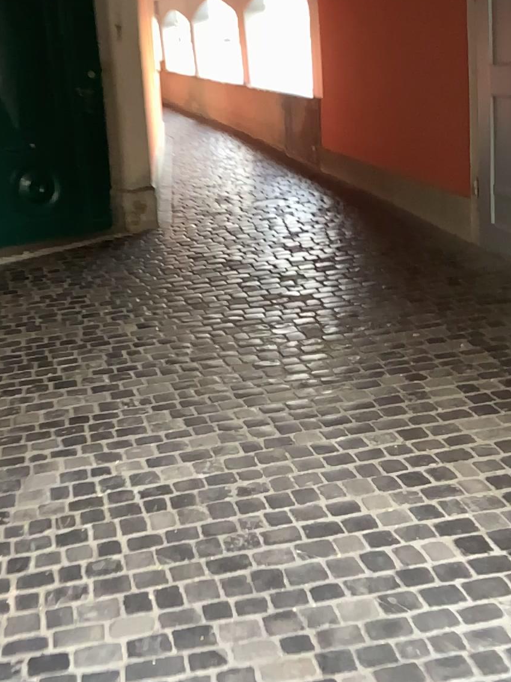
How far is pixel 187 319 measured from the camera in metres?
4.62

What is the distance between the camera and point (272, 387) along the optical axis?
377 centimetres

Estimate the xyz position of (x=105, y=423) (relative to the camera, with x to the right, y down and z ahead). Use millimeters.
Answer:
(-546, 299, 3531)

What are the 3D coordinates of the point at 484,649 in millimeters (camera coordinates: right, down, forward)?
(509, 682, 2242)

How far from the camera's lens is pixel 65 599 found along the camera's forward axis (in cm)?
250

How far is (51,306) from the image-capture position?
4943mm

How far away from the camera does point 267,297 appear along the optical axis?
4874 millimetres

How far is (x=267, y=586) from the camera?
8.24 ft

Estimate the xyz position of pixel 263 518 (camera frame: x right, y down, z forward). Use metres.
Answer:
(0.02, 0.51, 2.83)

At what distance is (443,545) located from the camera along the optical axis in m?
2.64

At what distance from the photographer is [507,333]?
4.17 meters

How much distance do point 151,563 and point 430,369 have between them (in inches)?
63.6

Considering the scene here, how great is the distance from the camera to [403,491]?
9.61ft
